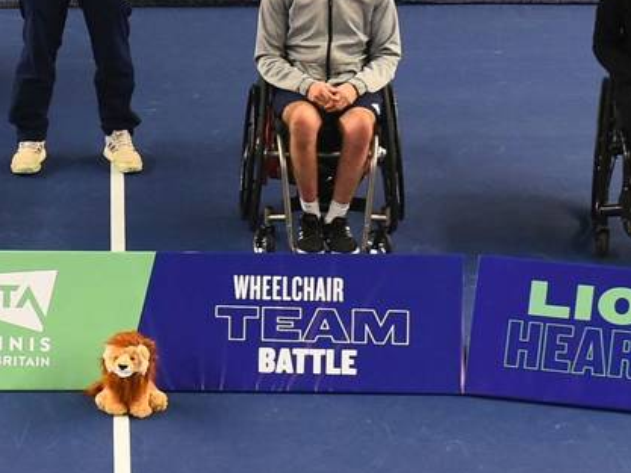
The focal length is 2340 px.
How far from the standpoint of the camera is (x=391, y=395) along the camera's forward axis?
28.3 feet

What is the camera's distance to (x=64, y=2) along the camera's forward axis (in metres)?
9.96

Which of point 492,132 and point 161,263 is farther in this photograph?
point 492,132

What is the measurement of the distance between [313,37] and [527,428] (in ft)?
6.05

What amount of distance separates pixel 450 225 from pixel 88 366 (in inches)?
78.9

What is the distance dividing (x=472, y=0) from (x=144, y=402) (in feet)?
14.4

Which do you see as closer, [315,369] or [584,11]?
[315,369]

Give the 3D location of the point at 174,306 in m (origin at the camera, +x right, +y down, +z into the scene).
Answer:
(-0.51, 0.25, 8.47)

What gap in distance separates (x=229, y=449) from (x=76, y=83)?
11.1ft

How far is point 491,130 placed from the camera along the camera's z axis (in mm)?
10709

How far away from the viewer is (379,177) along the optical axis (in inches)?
392

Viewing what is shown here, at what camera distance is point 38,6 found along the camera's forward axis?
9.91m

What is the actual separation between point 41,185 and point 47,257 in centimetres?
180

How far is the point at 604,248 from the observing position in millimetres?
9562

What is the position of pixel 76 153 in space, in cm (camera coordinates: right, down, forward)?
(-107, -37, 1042)

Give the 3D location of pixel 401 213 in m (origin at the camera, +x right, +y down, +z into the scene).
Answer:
(0.34, -0.09, 9.34)

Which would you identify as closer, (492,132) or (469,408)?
(469,408)

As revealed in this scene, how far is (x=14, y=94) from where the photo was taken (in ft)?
33.4

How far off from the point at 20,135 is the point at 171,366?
2.18 metres

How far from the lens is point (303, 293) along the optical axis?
27.8ft

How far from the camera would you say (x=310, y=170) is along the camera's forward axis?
9173 millimetres
